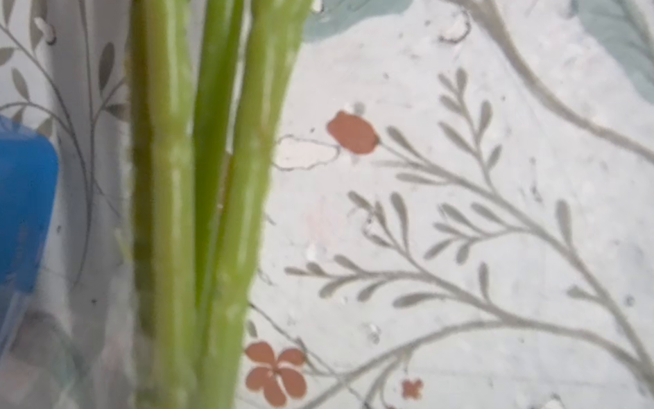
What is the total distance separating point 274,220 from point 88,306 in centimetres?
4.4

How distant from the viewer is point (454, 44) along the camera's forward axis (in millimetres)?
96

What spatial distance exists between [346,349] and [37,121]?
0.079m

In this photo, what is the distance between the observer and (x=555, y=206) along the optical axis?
0.100m

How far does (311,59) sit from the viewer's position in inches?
3.67

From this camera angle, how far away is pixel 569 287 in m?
0.101

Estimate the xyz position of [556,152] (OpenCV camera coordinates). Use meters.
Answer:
(0.038, -0.009, 0.099)

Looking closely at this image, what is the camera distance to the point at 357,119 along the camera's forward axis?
9.5cm

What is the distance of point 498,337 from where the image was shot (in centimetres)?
10.1

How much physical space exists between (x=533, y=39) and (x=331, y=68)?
3.4 cm

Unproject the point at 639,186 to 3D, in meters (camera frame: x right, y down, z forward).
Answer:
(0.050, -0.003, 0.101)

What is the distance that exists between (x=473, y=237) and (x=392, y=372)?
0.029m

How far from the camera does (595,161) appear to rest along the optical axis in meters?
0.100

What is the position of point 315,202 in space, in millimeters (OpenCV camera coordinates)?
(-3, 0, 96)

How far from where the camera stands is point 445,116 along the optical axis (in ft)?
0.318

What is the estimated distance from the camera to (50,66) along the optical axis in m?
0.088

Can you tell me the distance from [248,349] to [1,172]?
0.195 feet

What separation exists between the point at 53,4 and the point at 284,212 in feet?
0.215
